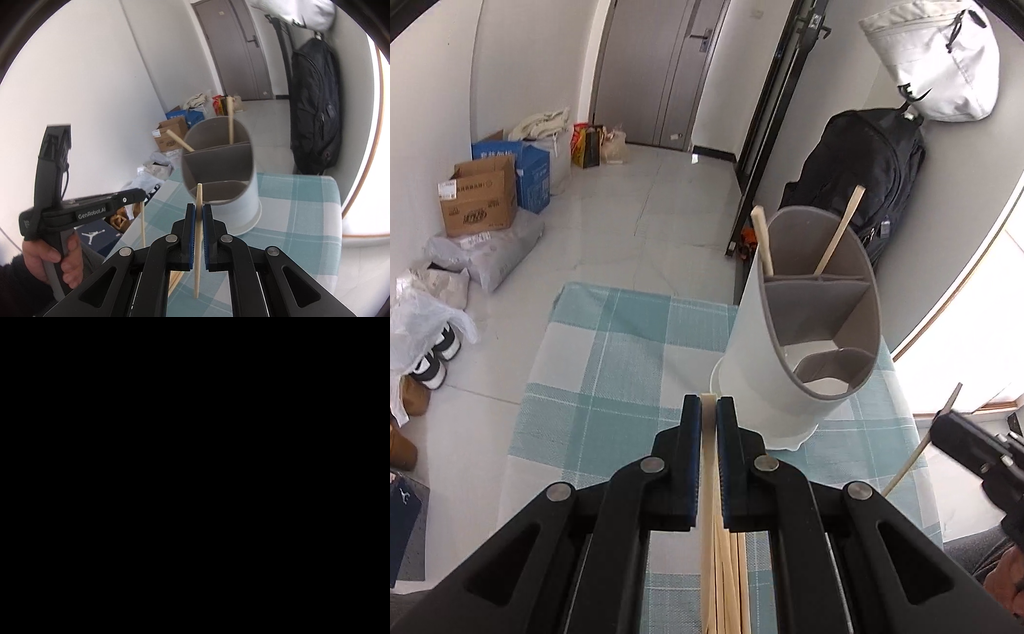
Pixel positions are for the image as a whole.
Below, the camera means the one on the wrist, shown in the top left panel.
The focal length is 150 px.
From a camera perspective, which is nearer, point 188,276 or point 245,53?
point 188,276

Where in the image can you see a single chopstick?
(198, 241)

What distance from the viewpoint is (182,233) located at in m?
0.081

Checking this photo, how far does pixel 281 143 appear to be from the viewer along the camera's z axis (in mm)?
1072

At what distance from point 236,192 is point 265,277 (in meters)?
0.153

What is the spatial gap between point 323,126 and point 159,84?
1408mm

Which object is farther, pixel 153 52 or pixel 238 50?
pixel 238 50

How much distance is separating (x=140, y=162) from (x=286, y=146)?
1.178 meters

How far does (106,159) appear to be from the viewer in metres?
0.917

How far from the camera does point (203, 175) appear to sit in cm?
24.8

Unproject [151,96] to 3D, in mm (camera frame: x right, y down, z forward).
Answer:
(-431, -648, 1182)

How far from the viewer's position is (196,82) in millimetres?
1773

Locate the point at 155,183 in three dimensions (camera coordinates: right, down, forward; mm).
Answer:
(-291, 96, 958)

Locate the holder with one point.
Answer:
(227, 180)

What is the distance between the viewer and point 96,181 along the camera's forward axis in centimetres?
85.6

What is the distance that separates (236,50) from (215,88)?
0.739 m

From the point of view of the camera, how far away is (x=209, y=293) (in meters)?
0.173

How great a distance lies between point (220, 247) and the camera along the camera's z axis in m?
0.069

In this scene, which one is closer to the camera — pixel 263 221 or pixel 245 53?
pixel 263 221
